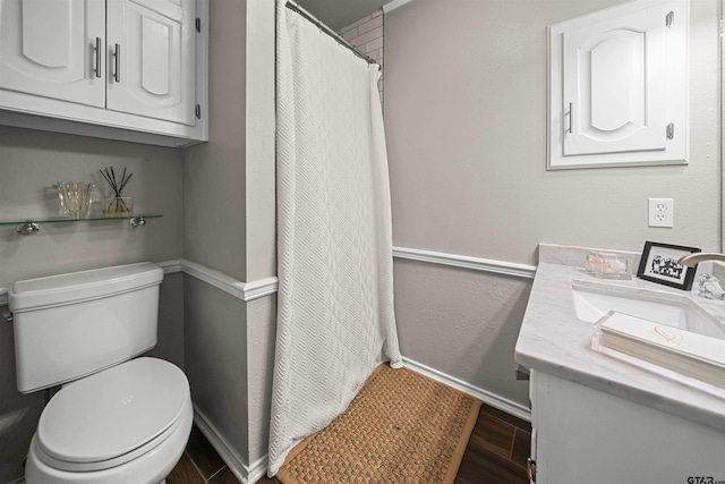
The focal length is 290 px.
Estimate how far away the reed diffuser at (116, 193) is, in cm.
132.5
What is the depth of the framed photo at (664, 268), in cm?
108.1
